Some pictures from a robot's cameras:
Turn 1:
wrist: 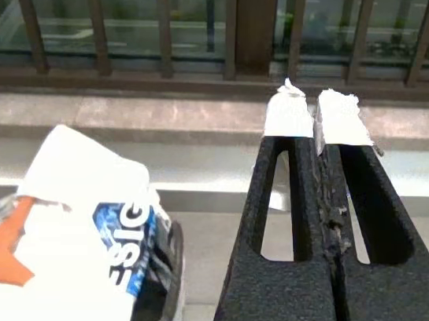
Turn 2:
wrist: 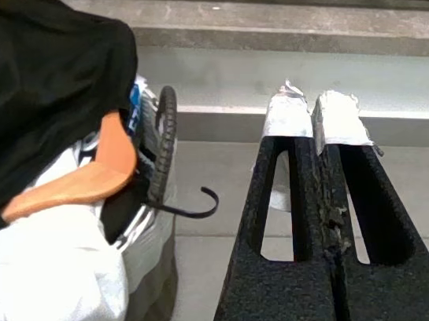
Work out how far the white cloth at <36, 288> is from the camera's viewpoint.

41.4 cm

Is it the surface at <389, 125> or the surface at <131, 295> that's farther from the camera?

the surface at <389, 125>

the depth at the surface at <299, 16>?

84.3 cm

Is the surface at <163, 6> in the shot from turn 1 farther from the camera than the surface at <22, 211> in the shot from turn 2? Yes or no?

yes

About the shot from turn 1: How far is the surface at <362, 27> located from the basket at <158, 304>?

60.1 cm

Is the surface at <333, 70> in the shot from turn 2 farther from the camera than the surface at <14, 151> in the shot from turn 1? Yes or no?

no

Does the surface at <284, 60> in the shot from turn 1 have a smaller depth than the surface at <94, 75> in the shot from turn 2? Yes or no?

no

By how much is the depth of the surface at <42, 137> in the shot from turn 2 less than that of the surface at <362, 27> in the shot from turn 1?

37.6 cm

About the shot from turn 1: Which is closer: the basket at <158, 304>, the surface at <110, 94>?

the basket at <158, 304>

